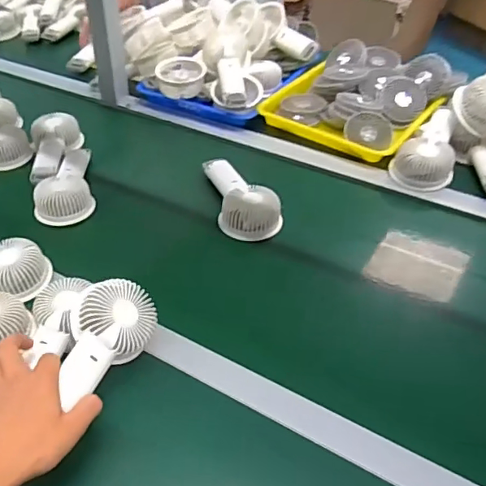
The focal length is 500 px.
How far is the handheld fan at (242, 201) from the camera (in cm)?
75.1
